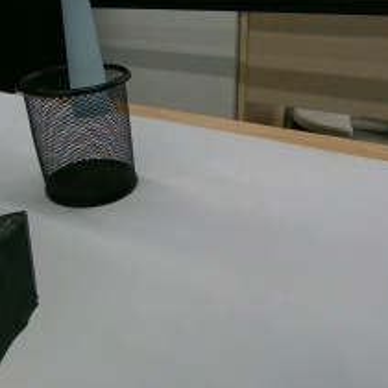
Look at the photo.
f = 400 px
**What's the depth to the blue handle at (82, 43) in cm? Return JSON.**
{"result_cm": 31.7}

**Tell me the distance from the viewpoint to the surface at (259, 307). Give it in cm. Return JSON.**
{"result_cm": 23.0}

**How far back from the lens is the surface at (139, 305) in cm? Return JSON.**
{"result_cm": 23.2}

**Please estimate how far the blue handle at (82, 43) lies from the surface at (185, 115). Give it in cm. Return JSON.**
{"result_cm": 27.8}

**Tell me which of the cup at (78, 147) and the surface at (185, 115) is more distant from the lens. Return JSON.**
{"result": "surface at (185, 115)"}

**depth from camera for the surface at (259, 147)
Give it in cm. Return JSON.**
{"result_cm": 43.2}

